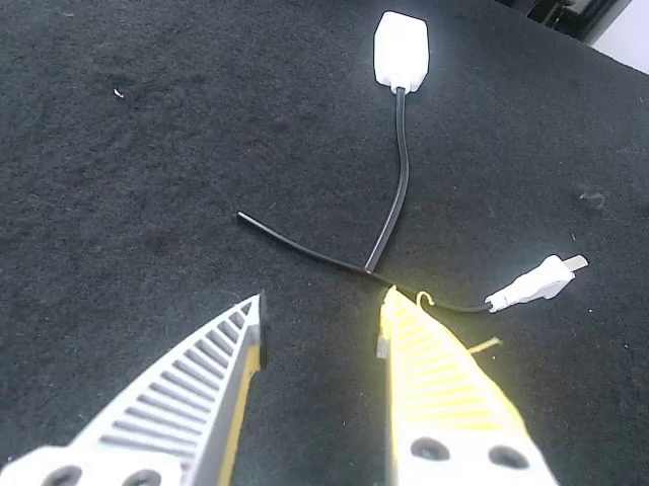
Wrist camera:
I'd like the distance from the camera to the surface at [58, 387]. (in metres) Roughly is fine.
0.17 metres

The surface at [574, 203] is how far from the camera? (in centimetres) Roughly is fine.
28 centimetres

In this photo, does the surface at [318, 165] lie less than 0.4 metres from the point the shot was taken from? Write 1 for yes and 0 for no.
1

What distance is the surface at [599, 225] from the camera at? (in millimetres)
274 millimetres

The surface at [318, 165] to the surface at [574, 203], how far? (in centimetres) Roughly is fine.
16 centimetres

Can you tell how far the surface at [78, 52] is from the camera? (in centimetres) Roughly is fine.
25 centimetres

